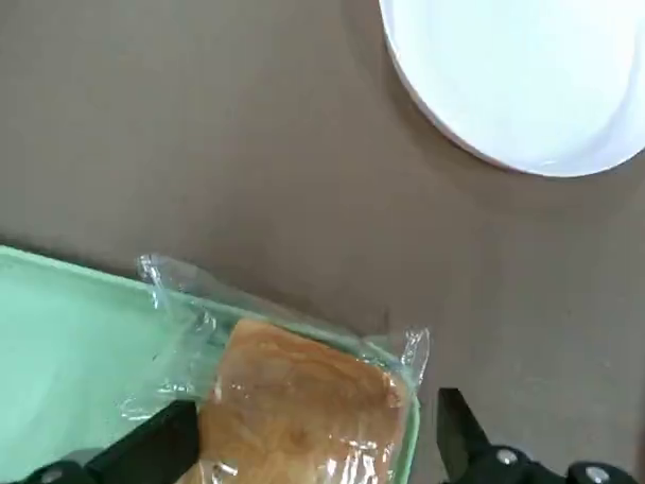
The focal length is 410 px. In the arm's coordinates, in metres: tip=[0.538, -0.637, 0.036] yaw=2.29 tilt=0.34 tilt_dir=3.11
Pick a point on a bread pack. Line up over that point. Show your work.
Bread pack: pixel (301, 424)
Spot straight below the gripper: (319, 394)
Offset right in the image ≈ -0.008 m
Offset up in the image ≈ -0.008 m
Image right, in the arm's axes = (cos(yaw), sin(yaw)) = (cos(2.29), sin(2.29)) = (-0.659, 0.752)
Image up, in the arm's axes = (-sin(yaw), cos(yaw)) = (-0.752, -0.659)
Move = offset right × image right + offset up × image up = -0.008 × (-0.659, 0.752) + (-0.008) × (-0.752, -0.659) = (0.011, -0.001) m
New position = tip + move = (0.538, -0.637) + (0.011, -0.001) = (0.549, -0.638) m
Length of the move = √(0.011² + (-0.001)²) = 0.011 m
Lined up already (within 0.02 m)? 0.011 < 0.02, so yes
